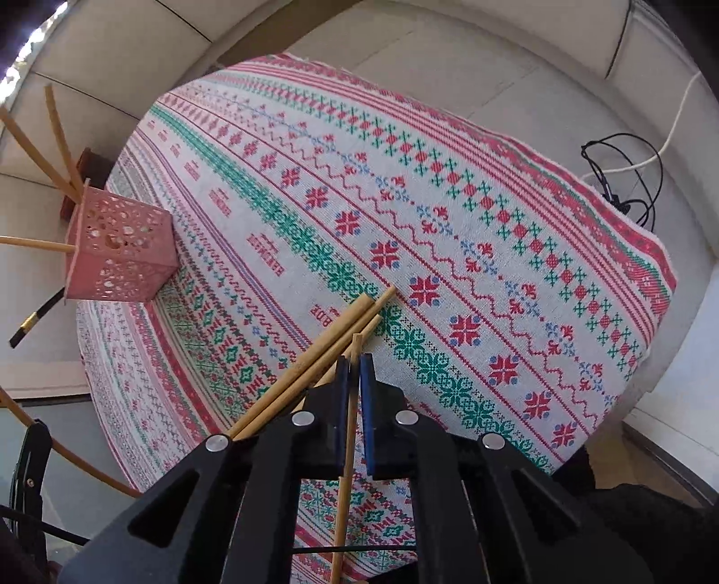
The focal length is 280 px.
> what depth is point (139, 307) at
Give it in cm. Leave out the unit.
23.6
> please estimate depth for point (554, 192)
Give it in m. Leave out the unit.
0.114
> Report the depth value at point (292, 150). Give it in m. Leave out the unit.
0.172
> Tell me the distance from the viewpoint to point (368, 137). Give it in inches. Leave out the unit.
6.0
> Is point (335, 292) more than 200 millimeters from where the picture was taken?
No
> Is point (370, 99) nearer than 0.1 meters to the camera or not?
No
